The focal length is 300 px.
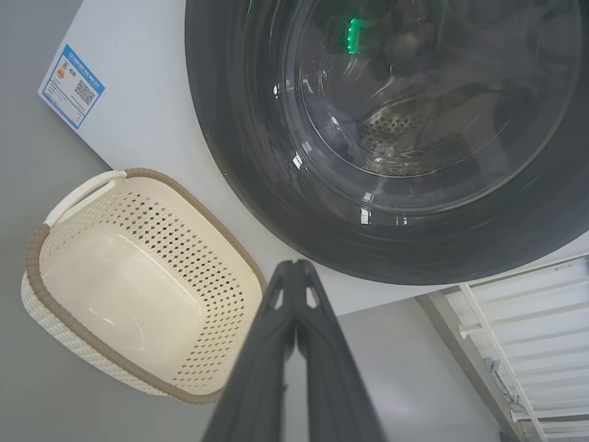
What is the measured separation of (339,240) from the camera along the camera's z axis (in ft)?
1.314

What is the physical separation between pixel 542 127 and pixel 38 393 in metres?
0.633

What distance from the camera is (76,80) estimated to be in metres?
0.434

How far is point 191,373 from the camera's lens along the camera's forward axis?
0.457 metres

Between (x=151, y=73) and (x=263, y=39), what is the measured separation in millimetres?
169

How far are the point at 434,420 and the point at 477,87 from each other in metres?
1.244

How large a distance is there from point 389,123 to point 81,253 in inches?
17.70

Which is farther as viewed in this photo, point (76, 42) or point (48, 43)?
point (48, 43)

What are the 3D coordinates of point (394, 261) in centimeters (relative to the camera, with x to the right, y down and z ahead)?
(13.3, 5.3, 38.9)

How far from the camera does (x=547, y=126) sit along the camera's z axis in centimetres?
29.9

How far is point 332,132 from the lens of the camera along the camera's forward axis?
39.3 cm

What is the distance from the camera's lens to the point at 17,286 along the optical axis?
36.6 centimetres

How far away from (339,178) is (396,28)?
0.586 feet

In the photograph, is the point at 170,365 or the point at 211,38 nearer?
the point at 211,38

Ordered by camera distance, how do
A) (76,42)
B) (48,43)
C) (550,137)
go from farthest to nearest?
1. (48,43)
2. (76,42)
3. (550,137)

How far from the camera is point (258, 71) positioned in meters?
0.331

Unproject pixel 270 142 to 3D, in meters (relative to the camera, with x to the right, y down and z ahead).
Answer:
(-0.028, -0.094, 0.367)

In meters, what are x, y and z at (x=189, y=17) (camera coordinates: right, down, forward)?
(-0.112, -0.219, 0.331)

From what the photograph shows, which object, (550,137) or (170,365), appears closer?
(550,137)

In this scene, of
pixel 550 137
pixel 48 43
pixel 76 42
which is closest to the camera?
pixel 550 137

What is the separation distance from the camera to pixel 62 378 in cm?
35.8

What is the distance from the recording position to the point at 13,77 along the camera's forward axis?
46.6 centimetres

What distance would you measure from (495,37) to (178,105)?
372 mm
